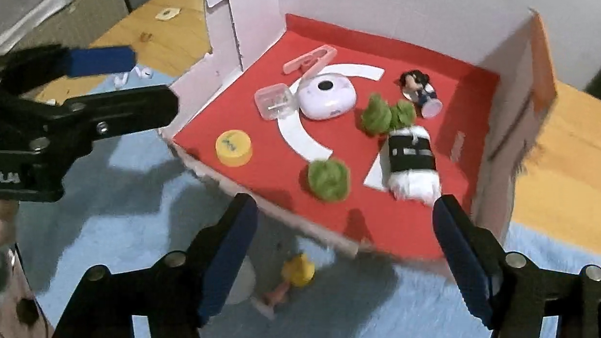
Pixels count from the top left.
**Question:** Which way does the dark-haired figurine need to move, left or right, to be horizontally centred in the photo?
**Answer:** left

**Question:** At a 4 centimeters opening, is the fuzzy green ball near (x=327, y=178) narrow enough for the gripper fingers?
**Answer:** yes

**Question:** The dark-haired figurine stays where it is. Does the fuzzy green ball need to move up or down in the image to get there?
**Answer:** up

